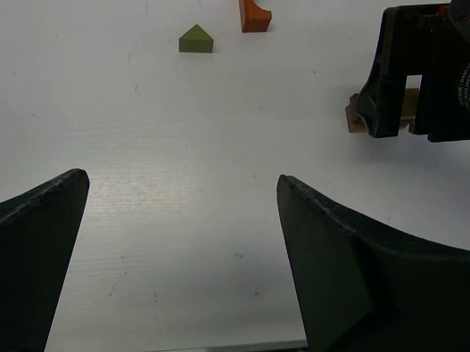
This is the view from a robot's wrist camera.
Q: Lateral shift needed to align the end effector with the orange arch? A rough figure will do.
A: 7 centimetres right, more or less.
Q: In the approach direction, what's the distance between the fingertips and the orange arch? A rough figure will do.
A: It's 29 centimetres.
